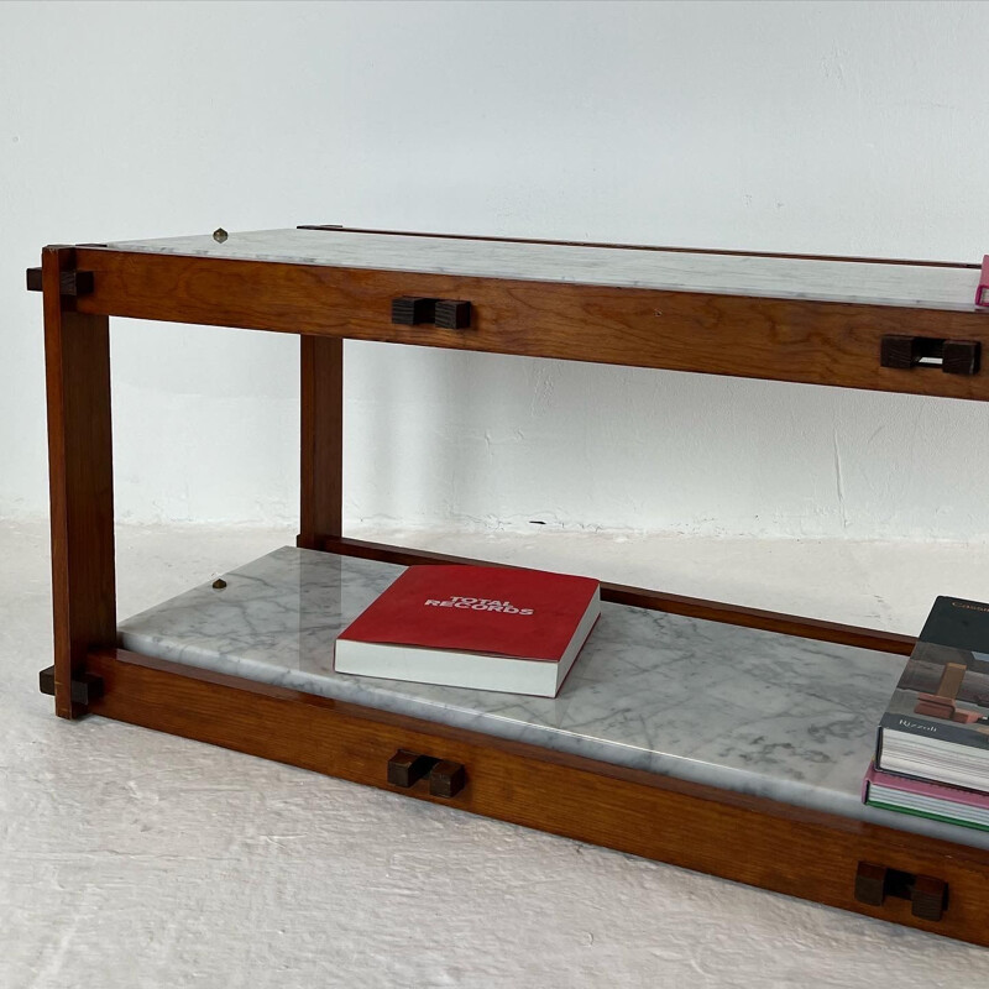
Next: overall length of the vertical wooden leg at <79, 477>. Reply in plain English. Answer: It's about 0.41 m long.
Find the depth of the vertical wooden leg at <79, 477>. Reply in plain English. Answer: Roughly 1.76 m.
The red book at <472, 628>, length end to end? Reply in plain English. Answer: 0.23 m.
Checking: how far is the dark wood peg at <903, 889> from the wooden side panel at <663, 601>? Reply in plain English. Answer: 0.48 m
